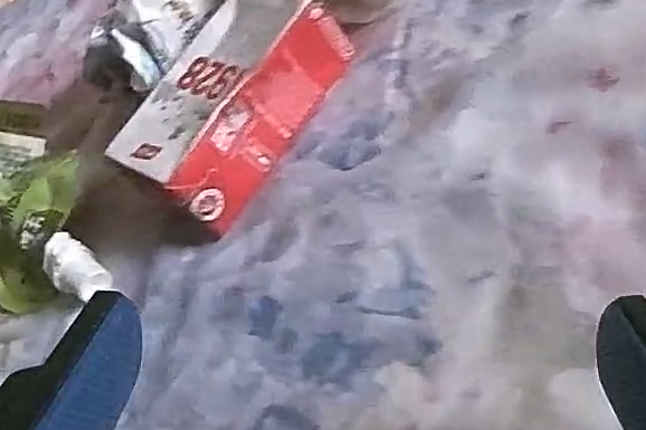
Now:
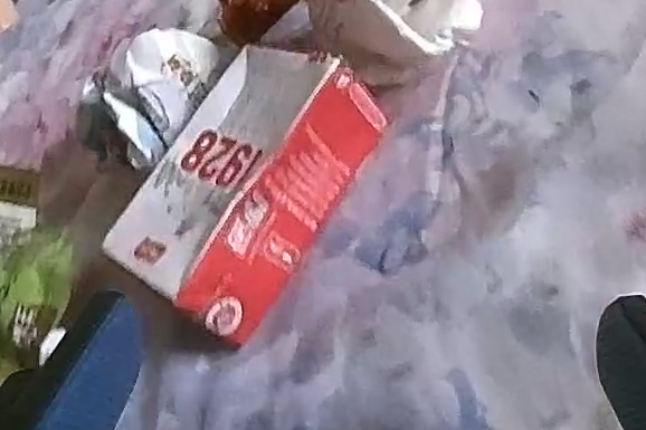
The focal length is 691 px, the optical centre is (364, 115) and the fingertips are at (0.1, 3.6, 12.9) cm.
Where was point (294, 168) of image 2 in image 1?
[272, 83]
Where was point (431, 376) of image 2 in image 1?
[379, 248]
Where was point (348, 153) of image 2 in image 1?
[320, 75]
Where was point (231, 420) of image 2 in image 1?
[210, 295]
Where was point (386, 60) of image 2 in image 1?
[356, 3]
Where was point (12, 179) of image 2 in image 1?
[25, 112]
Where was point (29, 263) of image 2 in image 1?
[39, 178]
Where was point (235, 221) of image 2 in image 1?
[220, 124]
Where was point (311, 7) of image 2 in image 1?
out of view
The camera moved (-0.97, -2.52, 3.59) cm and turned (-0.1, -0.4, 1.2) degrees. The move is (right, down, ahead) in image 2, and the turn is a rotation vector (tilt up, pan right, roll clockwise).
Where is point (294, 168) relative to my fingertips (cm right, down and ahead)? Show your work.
Same point in image 1: (272, 83)
Lens distortion: small
Corrected for the turn = (272, 83) rotated by (0.1, 0.4, -1.2) degrees = (276, 84)
Disparity in y = 84 - 168 = -84 px
Pixels from centre = 84 - 115 = -31 px
Depth = (focal length * move down - pixels from centre * move ahead) / disparity = (691 * (-2.52) - (-31) * 3.59) / (-84) = (-1741.32 - (-111.29)) / (-84) = -1630.03 / (-84) = 19.4 cm
Right of the camera = (x - centre x) * depth / focal length = (294 - 364) * 19.4 / 691 = -2.0 cm
Down from the camera = (y - centre y) * depth / focal length = (168 - 115) * 19.4 / 691 = 1.5 cm
From the fingertips = (right, down, depth) - fingertips = (-2.0, 1.5, 19.4) - (0.1, 3.6, 12.9) = (-2.1, -2.1, 6.5) cm
Would the fingertips close on that exact spot? no
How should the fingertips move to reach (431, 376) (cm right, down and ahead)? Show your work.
Same point in image 1: (379, 248)
Lens distortion: too large to triangulate
Estimated depth ≈ 15.3 cm
Right of the camera ≈ 1.6 cm
Down from the camera ≈ 6.1 cm
From the fingertips = (right, down, depth) - fingertips = (1.6, 6.1, 15.3) - (0.1, 3.6, 12.9) = (1.5, 2.5, 2.4) cm
Would the fingertips close on that exact spot? no
